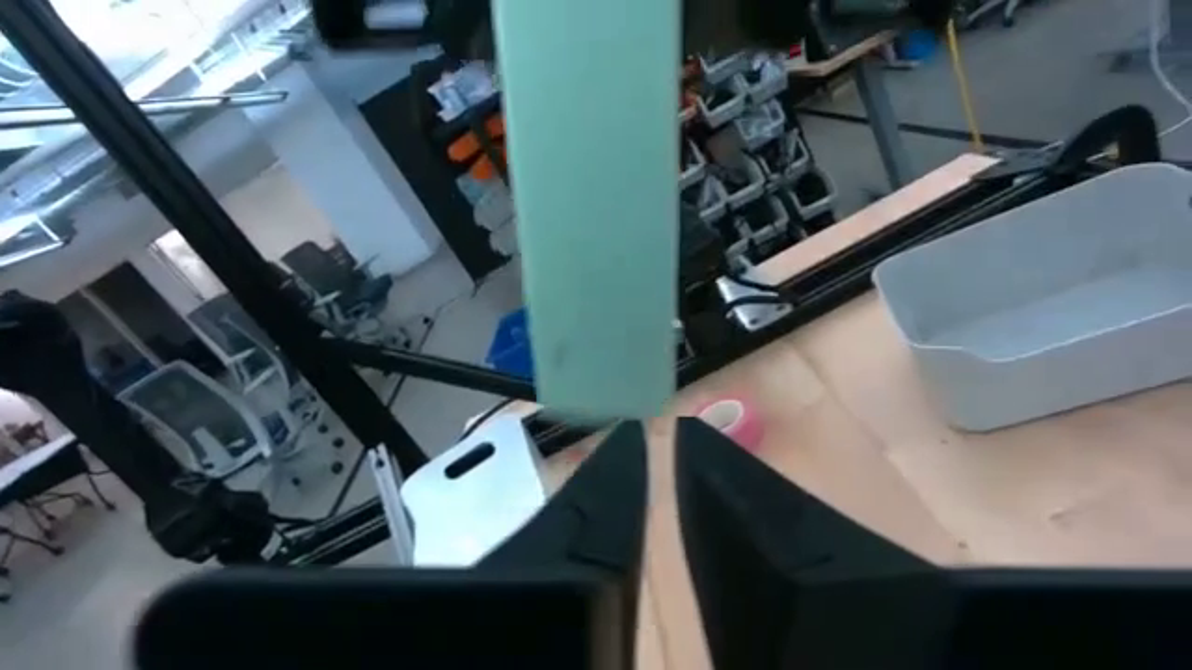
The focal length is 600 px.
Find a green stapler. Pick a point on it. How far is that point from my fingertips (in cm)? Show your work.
Where the fingertips would meet: at (657, 440), depth ≈ 10.9 cm
Green stapler: at (587, 205), depth ≈ 10.8 cm
Forward = object depth - fingertip depth = 10.8 - 10.9 = -0.1 cm
Right of the fingertips ≈ -1.3 cm
Down from the fingertips ≈ -4.2 cm
Distance = sqrt(forward^2 + right^2 + down^2) = sqrt((-0.1)^2 + (-1.3)^2 + (-4.2)^2) = 4.4 cm
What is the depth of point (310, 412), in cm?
367.7
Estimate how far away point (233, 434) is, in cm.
312.4
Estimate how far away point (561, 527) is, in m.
0.065
